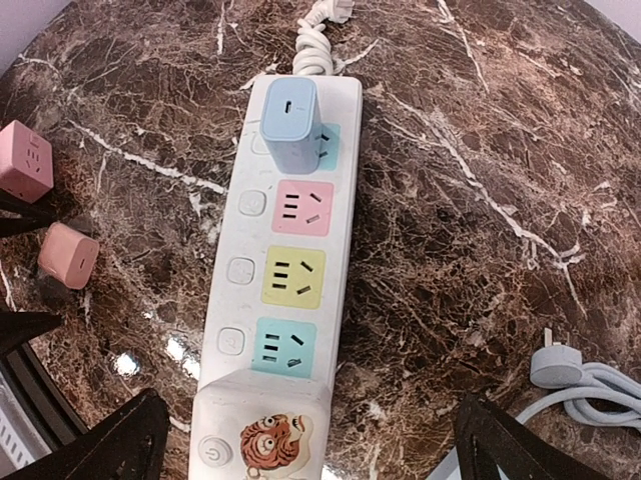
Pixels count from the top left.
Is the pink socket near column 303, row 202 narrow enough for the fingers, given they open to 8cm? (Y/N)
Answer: Y
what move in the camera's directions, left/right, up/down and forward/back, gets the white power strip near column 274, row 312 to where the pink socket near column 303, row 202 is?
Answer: right: 1.6cm, up: 6.3cm and forward: 1.4cm
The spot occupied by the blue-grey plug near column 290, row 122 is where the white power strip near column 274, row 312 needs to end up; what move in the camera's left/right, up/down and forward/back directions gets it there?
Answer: right: 1.0cm, up: 10.2cm and back: 2.0cm
